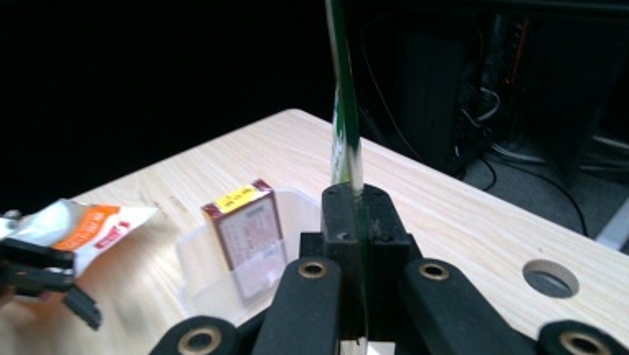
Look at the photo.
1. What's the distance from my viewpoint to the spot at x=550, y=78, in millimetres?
1468 mm
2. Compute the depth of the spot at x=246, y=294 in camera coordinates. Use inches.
13.6 in
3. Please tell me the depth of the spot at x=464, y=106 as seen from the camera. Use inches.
56.9 in
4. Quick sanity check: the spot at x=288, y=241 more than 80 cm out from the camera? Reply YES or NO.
NO
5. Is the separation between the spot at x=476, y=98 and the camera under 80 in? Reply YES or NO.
YES
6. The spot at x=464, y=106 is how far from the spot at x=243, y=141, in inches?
43.4 in
